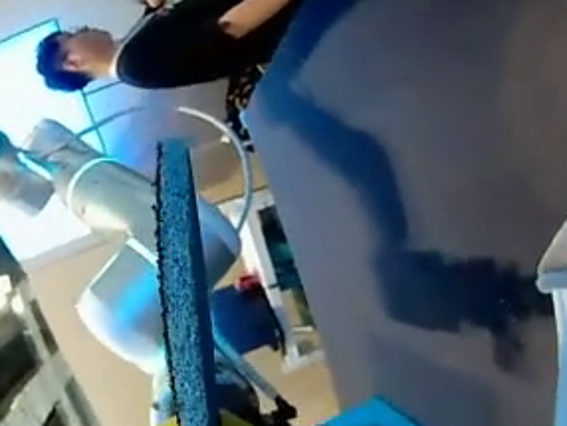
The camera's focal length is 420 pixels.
Input: From the camera's point of view, which is nearer: pixel column 383, row 155 or pixel column 28, row 14?
Output: Pixel column 383, row 155.
Input: Which of pixel column 32, row 272 and pixel column 30, row 149 is at the front, depth-wise?
Output: Pixel column 30, row 149.
Input: Estimate the distance from the camera to pixel column 550, row 260.
Output: 16.2 centimetres.
Input: Straight-line distance, pixel column 550, row 260 to pixel column 28, row 14?
Output: 256.3 centimetres.
Input: State how much farther from the camera pixel column 88, row 80 is than pixel column 340, row 32.
Output: 84.6 centimetres.
